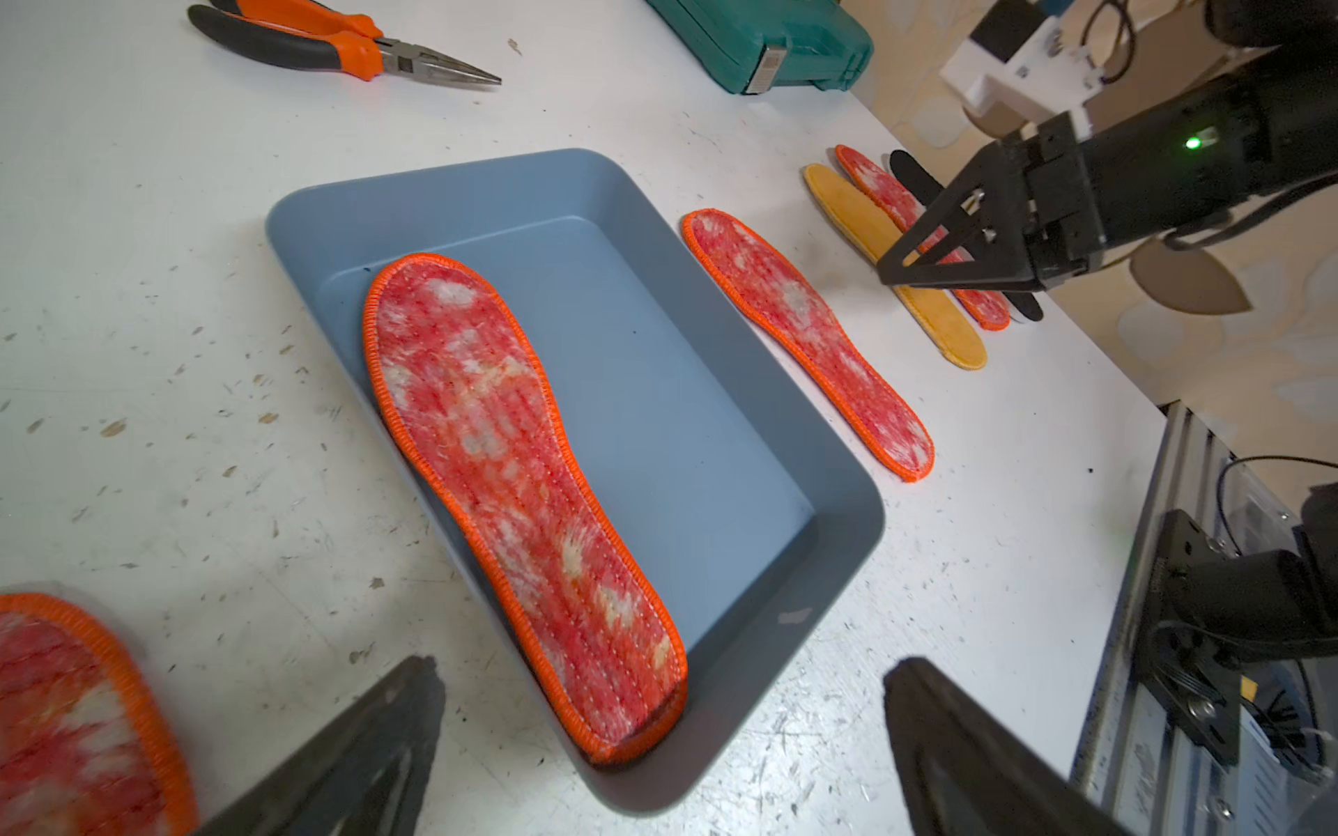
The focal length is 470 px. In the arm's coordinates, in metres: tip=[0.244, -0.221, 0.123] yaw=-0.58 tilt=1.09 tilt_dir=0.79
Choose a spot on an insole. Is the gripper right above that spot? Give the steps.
Insole: pixel (462, 390)
Spot straight below the gripper: (571, 711)
Offset right in the image ≈ -0.066 m
Offset up in the image ≈ 0.118 m
Image right, in the arm's axes = (cos(yaw), sin(yaw)) = (cos(-0.58), sin(-0.58)) = (0.836, -0.548)
Image up, in the arm's axes = (-sin(yaw), cos(yaw)) = (0.548, 0.836)
Move = offset right · image right + offset up · image up = -0.066 · (0.836, -0.548) + 0.118 · (0.548, 0.836) = (0.009, 0.135) m
New position = tip + move = (0.244, -0.221) + (0.009, 0.135) = (0.253, -0.086) m
Length of the move = √(0.009² + 0.135²) = 0.135 m
Lined up (within 0.02 m)? 0.135 ≥ 0.02, so no
